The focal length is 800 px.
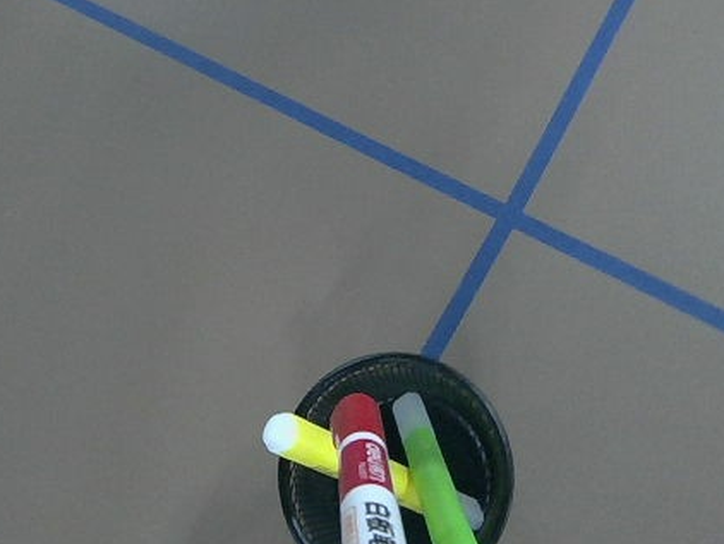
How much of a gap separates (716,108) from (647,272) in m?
0.100

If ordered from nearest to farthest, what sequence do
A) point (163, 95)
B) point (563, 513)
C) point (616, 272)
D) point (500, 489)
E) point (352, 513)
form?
point (352, 513) → point (500, 489) → point (563, 513) → point (616, 272) → point (163, 95)

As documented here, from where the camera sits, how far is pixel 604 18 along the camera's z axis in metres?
0.452

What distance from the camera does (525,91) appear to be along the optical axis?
17.54 inches

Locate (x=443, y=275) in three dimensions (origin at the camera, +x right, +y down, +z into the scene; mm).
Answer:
(43, 2, 423)

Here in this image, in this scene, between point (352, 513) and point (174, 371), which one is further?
point (174, 371)

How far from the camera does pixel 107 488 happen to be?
415 mm

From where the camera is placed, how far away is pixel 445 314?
0.417m

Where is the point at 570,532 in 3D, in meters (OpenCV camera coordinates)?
(0.097, 0.122, 0.383)

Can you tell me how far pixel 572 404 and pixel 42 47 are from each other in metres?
0.384

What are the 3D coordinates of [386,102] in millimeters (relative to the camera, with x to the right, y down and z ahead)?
(14, -98, 455)

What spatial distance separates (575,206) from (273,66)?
194 mm

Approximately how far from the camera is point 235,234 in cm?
44.4

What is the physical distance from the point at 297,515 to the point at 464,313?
14.9 cm

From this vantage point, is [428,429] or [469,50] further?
[469,50]

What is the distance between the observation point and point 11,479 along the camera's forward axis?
423mm

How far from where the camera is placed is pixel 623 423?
1.288ft

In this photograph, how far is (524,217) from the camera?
426mm

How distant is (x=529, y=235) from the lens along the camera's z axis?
16.67 inches

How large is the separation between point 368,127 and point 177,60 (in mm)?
129

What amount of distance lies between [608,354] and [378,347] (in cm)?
11.5

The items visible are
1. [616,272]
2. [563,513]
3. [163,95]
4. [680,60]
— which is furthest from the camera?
[163,95]

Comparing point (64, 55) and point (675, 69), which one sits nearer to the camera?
point (675, 69)
